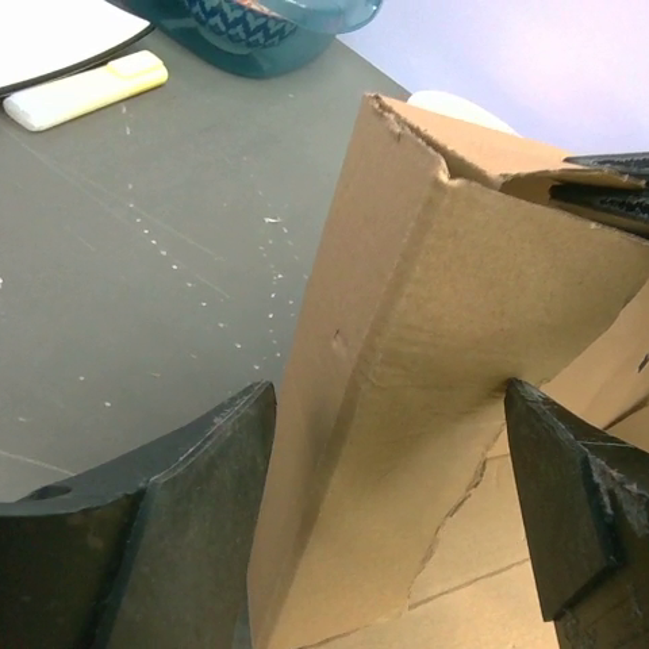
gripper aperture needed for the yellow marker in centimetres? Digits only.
2.5
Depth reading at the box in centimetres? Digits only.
11.4
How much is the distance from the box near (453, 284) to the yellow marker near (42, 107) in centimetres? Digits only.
30.4
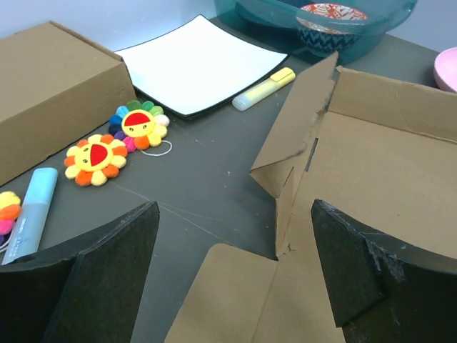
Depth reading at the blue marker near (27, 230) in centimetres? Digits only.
24.9
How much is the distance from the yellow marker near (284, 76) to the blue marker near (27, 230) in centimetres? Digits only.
36.7
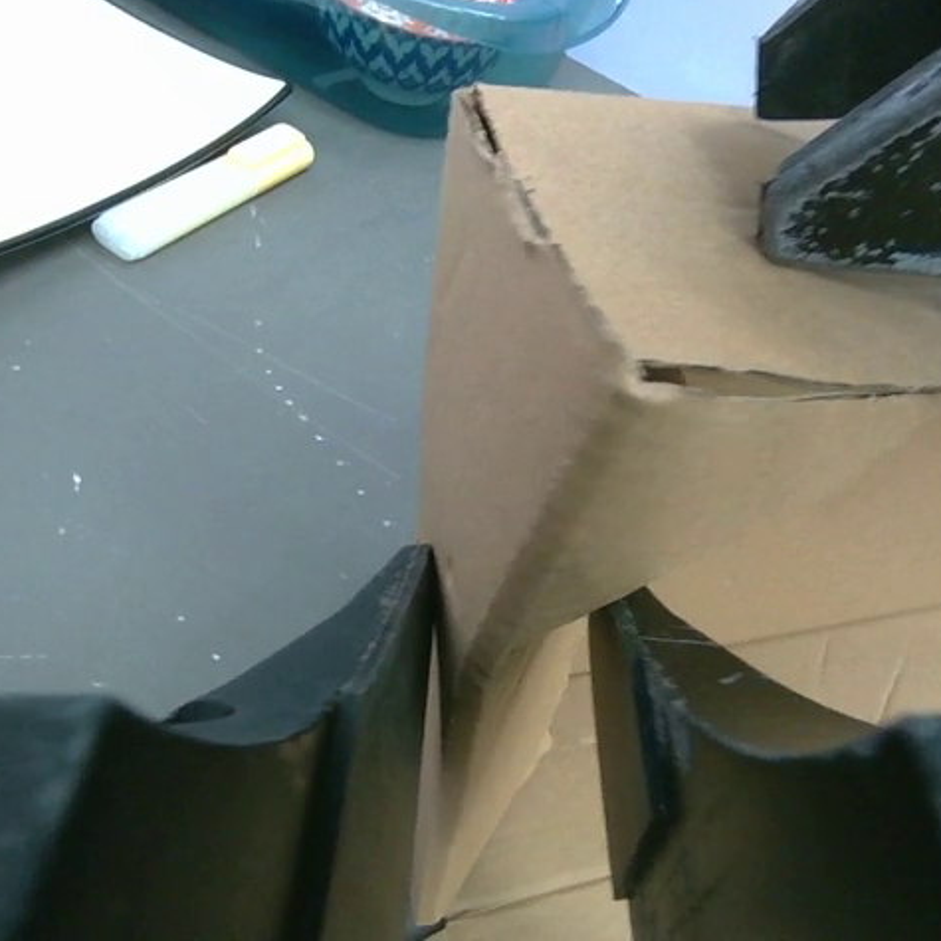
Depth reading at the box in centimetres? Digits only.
8.3
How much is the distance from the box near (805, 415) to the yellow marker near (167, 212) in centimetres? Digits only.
31.4
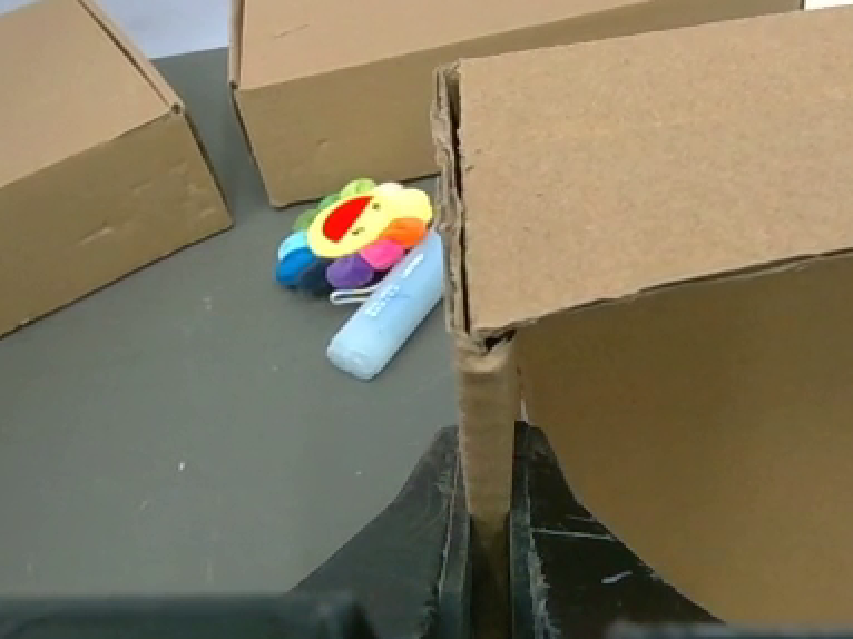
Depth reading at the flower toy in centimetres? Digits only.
36.1
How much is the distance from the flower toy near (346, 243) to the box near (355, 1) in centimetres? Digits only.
13.5
